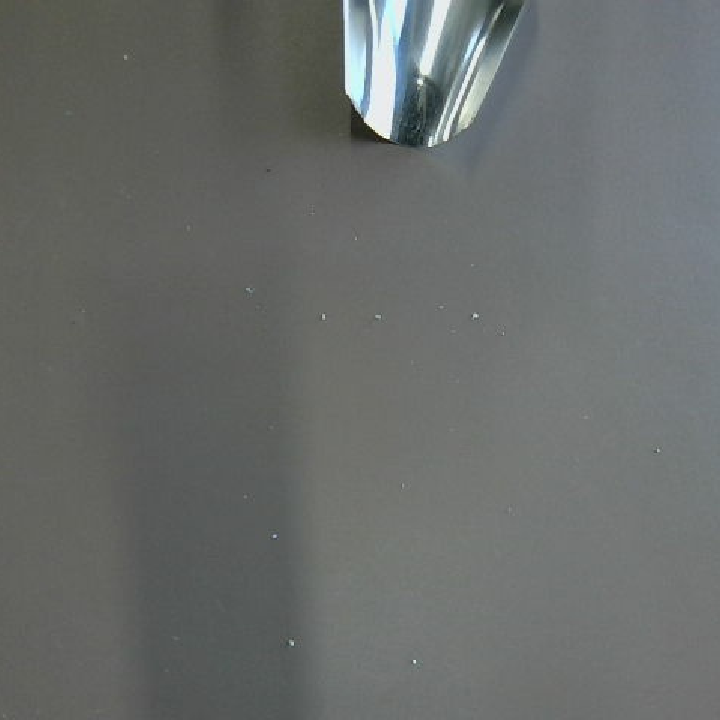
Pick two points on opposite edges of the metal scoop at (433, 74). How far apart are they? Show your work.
Physical size ≈ 7.6 cm
Endpoints: (345, 74), (495, 74)
Apparent size = 495 − 345 = 150 px
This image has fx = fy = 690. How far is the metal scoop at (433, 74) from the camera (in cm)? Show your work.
Depth = focal length × physical size ÷ apparent size = 690 × 7.6 ÷ 150 = 35.0 cm
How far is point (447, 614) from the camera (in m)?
0.37
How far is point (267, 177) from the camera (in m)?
0.37
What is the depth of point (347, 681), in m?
0.37
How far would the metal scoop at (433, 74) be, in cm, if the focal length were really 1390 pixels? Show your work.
Depth = focal length × physical size ÷ apparent size = 1390 × 7.6 ÷ 150 = 70.4 cm
